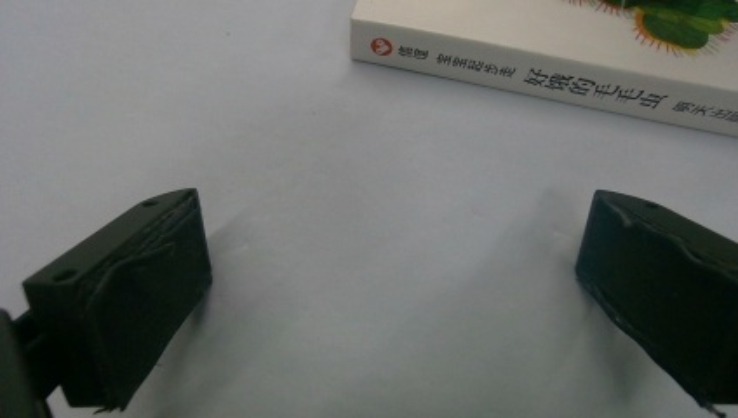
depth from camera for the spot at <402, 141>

11.4 centimeters.

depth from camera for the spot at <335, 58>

12.6 centimeters.

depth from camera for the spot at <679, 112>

11.3 centimeters.

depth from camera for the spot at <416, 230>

10.3 centimeters.

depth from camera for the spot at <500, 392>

8.8 centimeters.

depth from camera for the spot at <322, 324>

9.4 centimeters.

